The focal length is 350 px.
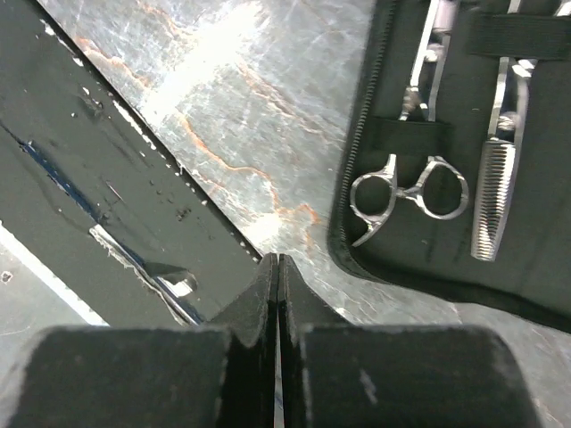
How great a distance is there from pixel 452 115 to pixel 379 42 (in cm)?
4.9

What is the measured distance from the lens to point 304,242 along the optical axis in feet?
0.655

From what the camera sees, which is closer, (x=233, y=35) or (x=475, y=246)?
(x=233, y=35)

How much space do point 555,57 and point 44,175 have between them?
0.268 metres

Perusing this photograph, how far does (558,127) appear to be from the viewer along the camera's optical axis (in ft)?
0.529

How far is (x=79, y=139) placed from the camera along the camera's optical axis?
193 mm

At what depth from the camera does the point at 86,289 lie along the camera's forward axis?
0.228 meters

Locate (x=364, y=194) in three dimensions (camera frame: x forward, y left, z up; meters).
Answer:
(0.184, -0.042, 0.011)

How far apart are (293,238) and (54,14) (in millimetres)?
166

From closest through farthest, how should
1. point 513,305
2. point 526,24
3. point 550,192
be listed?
point 526,24, point 550,192, point 513,305

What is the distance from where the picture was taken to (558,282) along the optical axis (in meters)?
0.188

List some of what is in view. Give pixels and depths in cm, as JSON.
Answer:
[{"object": "flat black zip case", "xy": [500, 268], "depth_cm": 18.9}, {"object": "black base plate", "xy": [98, 177], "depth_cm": 20.0}]

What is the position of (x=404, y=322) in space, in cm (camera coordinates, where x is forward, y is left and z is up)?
(21.1, -7.3, -6.5)

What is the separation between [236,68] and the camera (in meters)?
0.170

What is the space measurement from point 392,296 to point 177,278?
0.429ft

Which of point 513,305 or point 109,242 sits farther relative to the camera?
point 109,242

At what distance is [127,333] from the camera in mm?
35

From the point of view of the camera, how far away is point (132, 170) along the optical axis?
19.6 centimetres
